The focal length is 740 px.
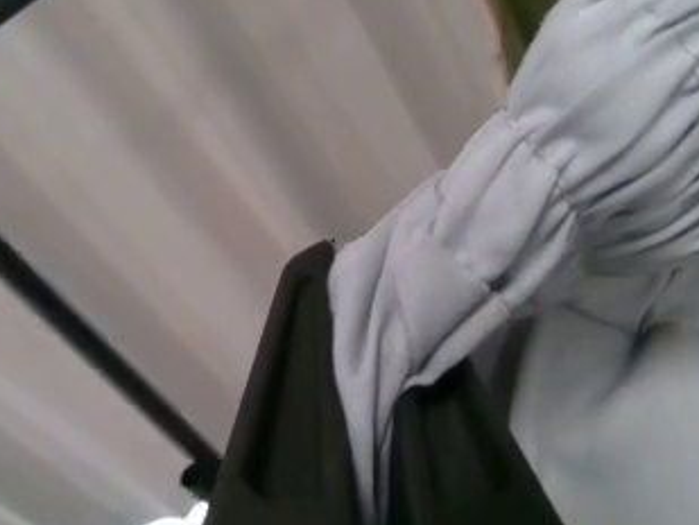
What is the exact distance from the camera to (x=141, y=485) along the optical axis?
1428mm

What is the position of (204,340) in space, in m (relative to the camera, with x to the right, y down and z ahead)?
(-0.273, 0.146, 1.334)

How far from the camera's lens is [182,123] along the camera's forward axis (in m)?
1.100

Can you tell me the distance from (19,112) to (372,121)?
1.746ft

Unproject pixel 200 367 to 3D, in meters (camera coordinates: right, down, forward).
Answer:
(-0.286, 0.200, 1.355)

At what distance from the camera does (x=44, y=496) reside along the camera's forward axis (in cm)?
134.6

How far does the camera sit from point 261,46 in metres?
1.076

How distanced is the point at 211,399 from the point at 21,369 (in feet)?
1.179

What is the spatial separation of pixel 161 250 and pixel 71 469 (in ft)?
1.629

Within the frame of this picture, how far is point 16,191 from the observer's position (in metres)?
1.064

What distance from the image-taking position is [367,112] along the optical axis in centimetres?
117.1

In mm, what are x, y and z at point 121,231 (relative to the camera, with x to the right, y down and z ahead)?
(-375, -49, 1164)

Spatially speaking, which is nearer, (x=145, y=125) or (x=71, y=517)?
(x=145, y=125)

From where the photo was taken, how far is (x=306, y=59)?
3.617 feet

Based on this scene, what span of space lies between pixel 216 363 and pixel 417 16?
70.7 cm

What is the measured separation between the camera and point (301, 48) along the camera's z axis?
3.588 ft

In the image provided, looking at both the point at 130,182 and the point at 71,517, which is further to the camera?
the point at 71,517

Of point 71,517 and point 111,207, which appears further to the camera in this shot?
point 71,517

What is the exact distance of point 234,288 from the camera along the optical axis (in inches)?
50.70

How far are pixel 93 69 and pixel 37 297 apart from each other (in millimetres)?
613
